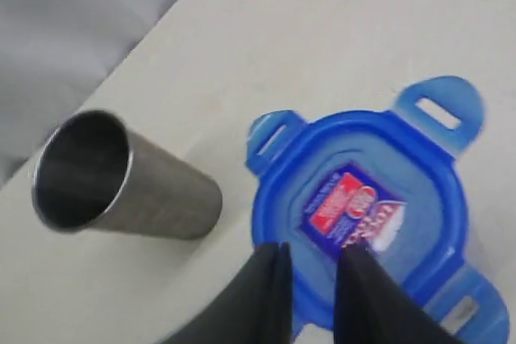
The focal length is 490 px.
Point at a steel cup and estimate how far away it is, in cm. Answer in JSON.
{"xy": [122, 189], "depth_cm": 30.7}
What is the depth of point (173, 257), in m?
0.438
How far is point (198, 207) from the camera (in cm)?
38.7
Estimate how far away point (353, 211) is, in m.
0.190
